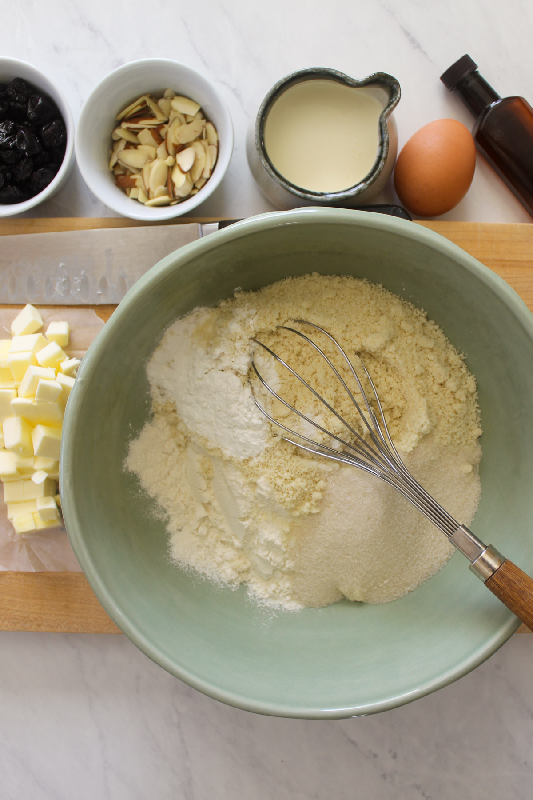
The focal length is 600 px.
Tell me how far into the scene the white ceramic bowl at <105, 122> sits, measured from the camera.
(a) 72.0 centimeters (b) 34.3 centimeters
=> (b)
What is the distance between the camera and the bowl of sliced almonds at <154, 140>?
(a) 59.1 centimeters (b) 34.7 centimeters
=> (b)
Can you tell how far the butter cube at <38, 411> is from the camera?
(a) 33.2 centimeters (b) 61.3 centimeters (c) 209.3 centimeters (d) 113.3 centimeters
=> (a)
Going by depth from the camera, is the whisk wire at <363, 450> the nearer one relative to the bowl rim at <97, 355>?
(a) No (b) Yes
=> (a)
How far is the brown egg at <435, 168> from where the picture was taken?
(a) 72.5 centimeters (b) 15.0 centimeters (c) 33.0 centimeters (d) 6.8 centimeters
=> (c)
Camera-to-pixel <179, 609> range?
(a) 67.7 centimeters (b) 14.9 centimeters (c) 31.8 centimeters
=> (c)
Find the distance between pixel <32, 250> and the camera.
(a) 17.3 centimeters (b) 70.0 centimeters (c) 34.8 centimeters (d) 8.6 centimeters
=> (c)
